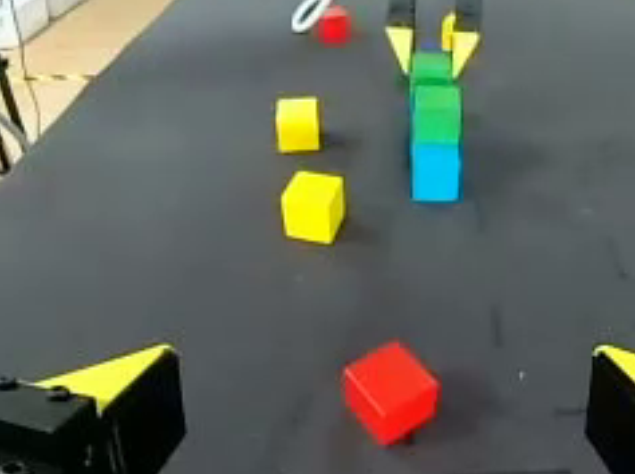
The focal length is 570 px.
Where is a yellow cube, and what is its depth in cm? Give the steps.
Pixel: (314, 202)
Edge pixels: (313, 172), (313, 242)
Size in the image = 242 - 172 = 70 px
Physical size ~ 4.3 cm
Distance = focal length * physical size / size in the image = 570 * 4.3 / 70 = 35.0 cm
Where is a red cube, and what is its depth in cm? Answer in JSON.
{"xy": [392, 389], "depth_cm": 22.7}
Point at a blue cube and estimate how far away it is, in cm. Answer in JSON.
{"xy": [432, 162], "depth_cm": 37.1}
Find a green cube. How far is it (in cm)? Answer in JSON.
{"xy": [438, 97], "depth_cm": 37.8}
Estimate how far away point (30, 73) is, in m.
2.274
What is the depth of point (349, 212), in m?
0.369
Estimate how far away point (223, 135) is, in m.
0.445
